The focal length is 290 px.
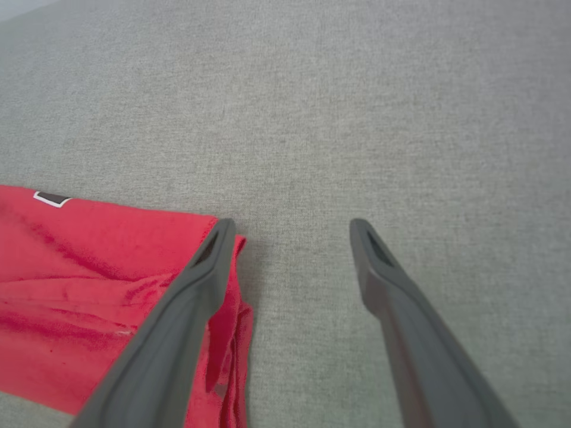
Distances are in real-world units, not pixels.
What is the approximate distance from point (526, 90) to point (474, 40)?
0.050 meters

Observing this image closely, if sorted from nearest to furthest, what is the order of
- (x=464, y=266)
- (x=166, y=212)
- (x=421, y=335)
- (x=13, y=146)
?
(x=421, y=335) < (x=464, y=266) < (x=166, y=212) < (x=13, y=146)

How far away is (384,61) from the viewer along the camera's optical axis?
19.7 cm

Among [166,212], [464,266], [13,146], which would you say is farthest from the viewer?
[13,146]

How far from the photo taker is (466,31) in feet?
0.636

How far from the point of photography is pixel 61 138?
9.36 inches

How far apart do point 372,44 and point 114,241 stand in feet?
0.726

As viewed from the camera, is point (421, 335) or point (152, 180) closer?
point (421, 335)

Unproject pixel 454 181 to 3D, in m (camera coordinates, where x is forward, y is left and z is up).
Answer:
(0.161, -0.095, 0.018)

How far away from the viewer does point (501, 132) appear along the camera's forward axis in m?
0.165

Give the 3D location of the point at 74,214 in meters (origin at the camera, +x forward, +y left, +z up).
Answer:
(0.198, 0.145, 0.000)

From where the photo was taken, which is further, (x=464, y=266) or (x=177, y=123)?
(x=177, y=123)

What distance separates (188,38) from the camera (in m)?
0.248

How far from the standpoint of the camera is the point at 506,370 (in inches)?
5.25

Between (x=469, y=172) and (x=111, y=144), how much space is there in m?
0.247

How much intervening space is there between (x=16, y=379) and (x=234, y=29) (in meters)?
0.295

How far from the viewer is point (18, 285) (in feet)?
0.619

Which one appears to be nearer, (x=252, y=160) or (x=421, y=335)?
(x=421, y=335)

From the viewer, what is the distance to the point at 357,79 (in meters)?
0.196

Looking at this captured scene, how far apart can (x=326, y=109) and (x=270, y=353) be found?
15.3cm

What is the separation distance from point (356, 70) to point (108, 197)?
7.69 inches

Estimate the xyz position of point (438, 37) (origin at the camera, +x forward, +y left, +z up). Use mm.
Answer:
(196, -106, 123)

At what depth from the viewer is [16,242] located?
0.201m
